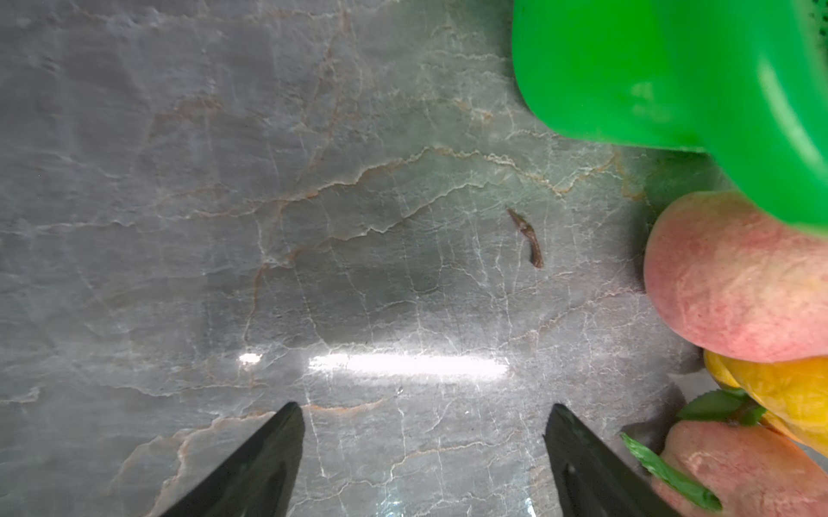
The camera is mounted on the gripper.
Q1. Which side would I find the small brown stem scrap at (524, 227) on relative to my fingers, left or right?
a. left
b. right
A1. b.

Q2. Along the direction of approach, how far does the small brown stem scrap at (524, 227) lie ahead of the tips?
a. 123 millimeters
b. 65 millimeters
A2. b.

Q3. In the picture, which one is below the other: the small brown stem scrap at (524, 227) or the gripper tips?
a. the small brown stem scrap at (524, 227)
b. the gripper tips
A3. b.

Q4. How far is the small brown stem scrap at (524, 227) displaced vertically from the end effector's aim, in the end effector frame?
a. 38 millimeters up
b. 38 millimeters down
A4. a.

